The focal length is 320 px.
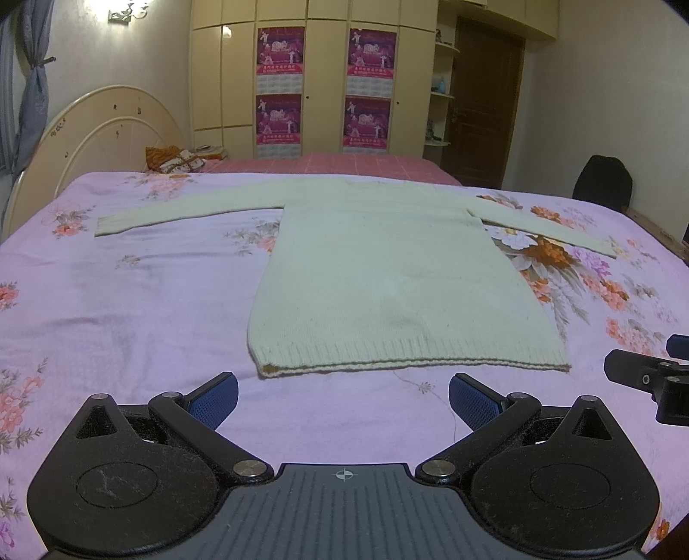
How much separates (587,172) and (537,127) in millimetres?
997

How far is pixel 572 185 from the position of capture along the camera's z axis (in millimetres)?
2198

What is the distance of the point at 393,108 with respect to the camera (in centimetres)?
234.1

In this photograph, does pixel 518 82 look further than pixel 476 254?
Yes

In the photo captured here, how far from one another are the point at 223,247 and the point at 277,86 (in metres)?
2.375

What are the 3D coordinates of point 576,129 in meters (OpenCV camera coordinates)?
(2.014, -1.484, 1.974)

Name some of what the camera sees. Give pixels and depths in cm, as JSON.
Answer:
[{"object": "cream headboard", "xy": [108, 134], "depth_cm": 112.8}, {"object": "dark chair", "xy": [603, 181], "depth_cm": 168.6}, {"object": "lilac floral sheet", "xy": [129, 302], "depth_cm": 33.4}, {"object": "pink bed", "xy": [336, 166], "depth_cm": 178.8}, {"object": "pale green knitted sweater", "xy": [388, 276], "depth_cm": 41.2}, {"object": "brown door", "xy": [487, 95], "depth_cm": 255.6}]

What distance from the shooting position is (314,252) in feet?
1.468

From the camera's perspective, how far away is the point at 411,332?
12.91 inches

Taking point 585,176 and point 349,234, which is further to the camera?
point 585,176

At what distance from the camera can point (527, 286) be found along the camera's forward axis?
1.368 ft

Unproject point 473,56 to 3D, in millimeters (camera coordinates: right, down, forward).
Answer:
(1254, -2368, 2301)

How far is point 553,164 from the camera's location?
238.1 centimetres

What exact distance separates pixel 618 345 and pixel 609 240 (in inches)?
18.30

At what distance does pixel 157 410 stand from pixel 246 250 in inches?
15.36

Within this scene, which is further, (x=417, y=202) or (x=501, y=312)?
(x=417, y=202)

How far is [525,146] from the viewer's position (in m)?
2.724

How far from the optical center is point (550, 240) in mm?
570
